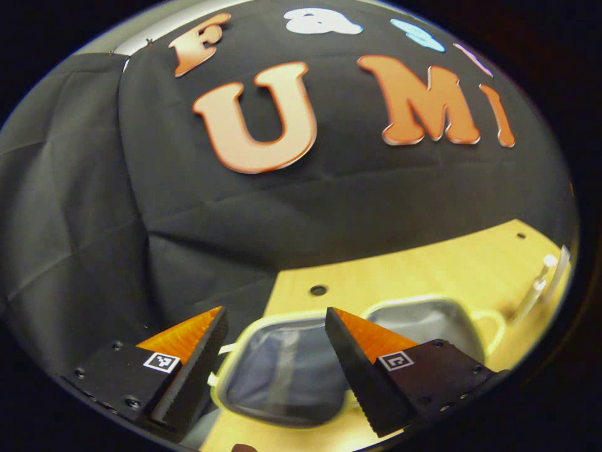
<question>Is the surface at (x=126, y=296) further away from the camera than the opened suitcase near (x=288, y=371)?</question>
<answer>Yes</answer>
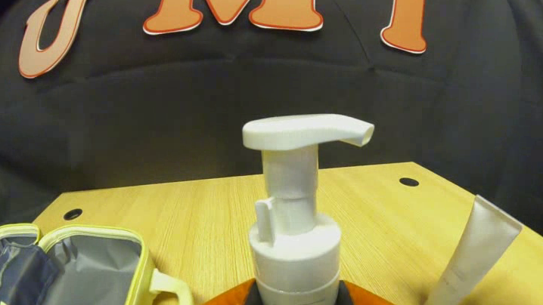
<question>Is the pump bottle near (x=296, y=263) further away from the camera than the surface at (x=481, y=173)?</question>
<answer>No</answer>
